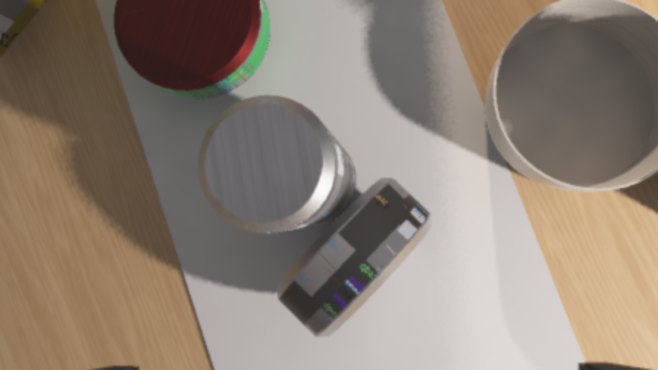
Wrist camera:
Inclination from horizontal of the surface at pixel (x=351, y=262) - 1 degree
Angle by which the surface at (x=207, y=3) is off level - 0 degrees
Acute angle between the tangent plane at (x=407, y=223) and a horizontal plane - 47 degrees
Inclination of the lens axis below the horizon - 83 degrees
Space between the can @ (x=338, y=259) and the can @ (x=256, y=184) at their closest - 0.5 centimetres
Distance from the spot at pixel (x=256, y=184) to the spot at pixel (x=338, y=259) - 6.4 centimetres
